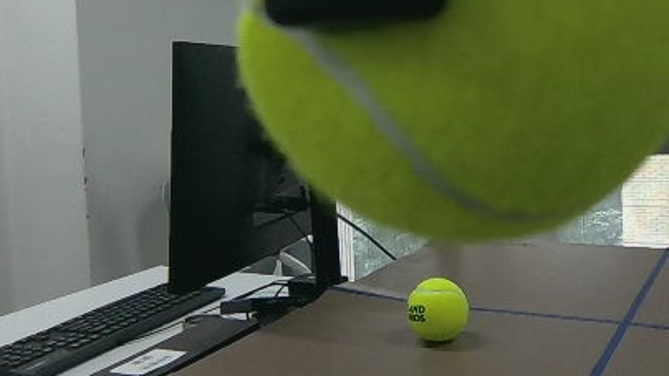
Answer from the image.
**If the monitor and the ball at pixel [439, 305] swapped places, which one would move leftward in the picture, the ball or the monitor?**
the ball

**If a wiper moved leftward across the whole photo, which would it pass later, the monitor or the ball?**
the monitor

